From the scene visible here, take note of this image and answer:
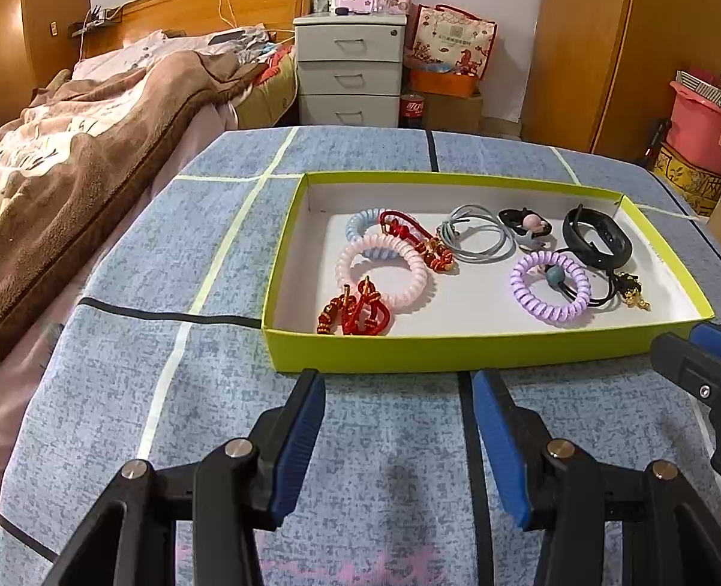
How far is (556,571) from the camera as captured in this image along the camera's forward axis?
4.1cm

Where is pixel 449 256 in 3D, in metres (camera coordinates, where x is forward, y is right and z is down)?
(0.231, 0.057, -0.023)

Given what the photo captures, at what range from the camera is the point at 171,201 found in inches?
11.61

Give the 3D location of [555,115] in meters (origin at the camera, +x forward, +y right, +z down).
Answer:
(1.141, 0.725, -0.676)

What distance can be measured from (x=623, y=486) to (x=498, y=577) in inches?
3.38

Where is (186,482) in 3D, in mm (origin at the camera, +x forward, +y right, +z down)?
(72, -42, 45)

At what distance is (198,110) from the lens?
65.0cm

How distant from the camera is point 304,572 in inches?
4.56

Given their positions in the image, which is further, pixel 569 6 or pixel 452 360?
pixel 569 6

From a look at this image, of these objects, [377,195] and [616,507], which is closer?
[616,507]

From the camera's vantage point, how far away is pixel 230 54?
3.549 feet

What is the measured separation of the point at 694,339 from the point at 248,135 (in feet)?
1.472

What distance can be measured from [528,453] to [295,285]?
0.170 metres

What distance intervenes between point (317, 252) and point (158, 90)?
736 mm

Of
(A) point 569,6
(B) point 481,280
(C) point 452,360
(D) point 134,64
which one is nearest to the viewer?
(C) point 452,360

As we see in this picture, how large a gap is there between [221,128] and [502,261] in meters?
0.731

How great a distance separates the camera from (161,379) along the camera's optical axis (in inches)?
6.84

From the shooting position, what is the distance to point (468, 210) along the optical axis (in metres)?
0.275

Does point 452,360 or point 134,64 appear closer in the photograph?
point 452,360

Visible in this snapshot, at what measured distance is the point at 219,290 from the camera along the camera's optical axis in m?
0.221

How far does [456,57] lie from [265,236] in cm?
149.3

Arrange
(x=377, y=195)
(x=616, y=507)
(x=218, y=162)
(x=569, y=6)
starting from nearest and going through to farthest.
(x=616, y=507), (x=377, y=195), (x=218, y=162), (x=569, y=6)

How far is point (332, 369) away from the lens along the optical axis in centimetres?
17.7
